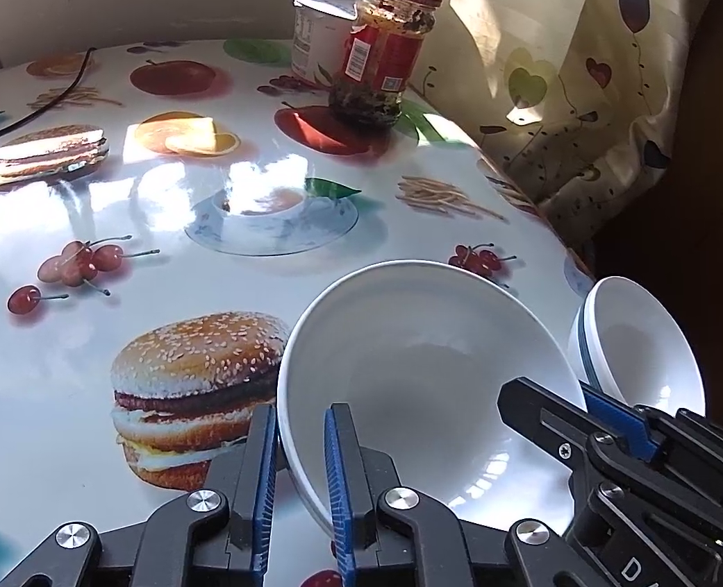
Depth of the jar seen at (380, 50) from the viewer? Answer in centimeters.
29.3

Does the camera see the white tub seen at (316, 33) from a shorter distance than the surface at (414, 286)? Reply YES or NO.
NO

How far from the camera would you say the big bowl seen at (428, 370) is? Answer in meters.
0.163

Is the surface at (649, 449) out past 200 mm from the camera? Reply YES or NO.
NO

